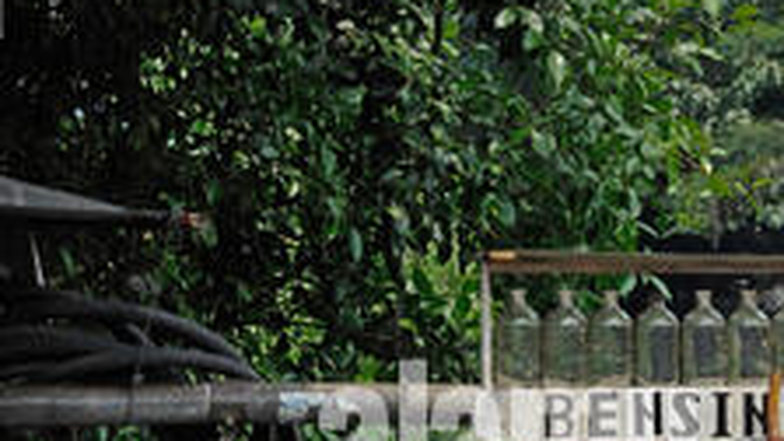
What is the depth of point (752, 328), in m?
9.250
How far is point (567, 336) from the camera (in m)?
9.219
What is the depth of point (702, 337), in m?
9.234
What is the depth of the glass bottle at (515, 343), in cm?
923.4
